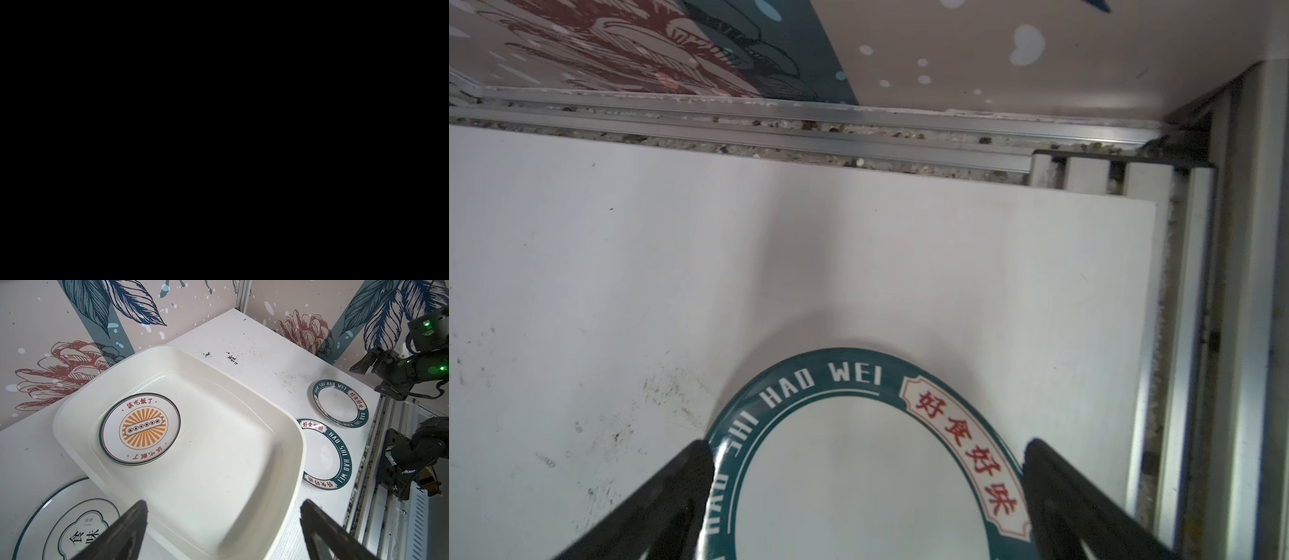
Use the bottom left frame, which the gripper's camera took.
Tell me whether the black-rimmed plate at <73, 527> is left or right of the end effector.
Left

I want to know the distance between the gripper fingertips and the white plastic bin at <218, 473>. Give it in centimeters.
28.1 centimeters

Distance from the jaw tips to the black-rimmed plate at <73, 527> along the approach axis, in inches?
4.5 inches

